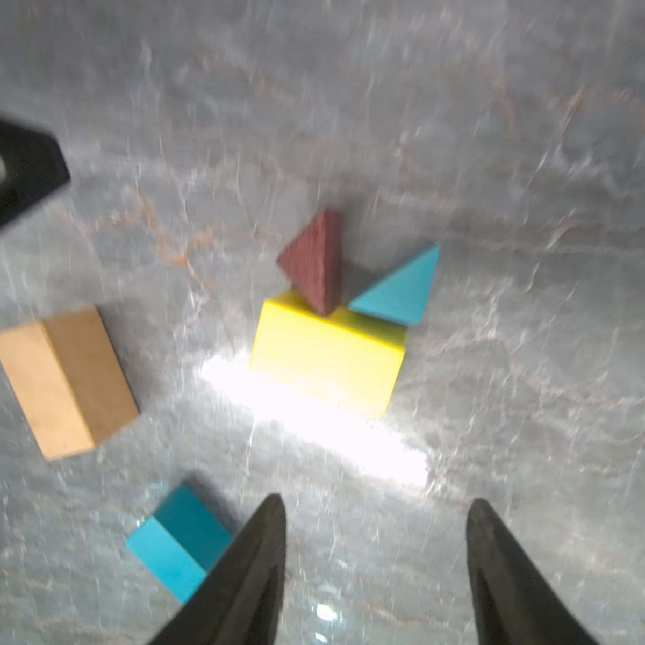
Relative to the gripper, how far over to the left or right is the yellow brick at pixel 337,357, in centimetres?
1.4 cm to the left
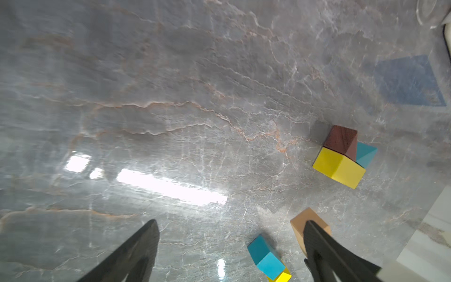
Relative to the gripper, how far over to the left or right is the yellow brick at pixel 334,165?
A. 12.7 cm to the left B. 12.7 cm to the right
B
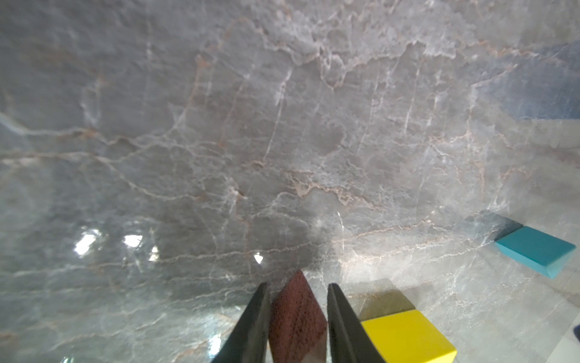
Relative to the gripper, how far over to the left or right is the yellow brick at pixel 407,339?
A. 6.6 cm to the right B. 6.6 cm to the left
A
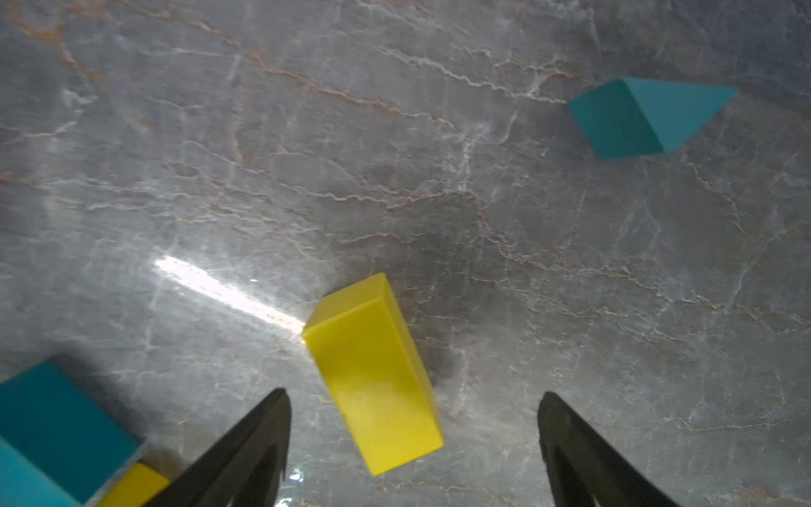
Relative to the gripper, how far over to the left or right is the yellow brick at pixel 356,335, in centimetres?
1.8 cm to the left
